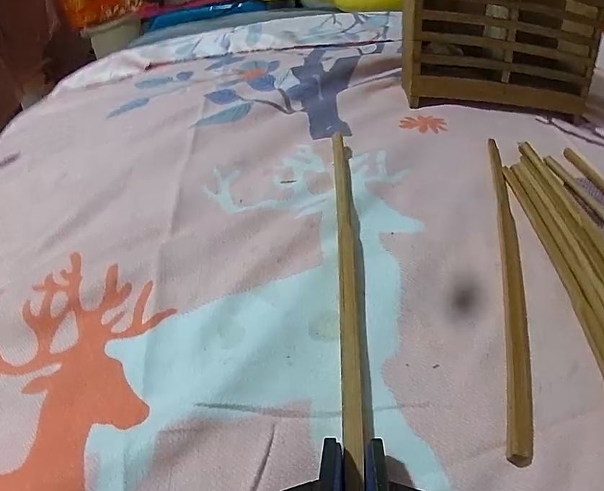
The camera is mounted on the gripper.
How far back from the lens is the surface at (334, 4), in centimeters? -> Roughly 65.2 centimeters.
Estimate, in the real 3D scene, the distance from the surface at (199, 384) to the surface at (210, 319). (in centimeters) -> Roughly 2.9 centimeters.
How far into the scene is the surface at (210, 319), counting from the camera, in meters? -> Roughly 0.161 meters.
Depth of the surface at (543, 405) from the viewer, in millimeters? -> Roughly 123 millimeters.
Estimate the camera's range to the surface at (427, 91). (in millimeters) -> Roughly 302 millimeters.
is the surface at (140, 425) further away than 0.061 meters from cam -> Yep.
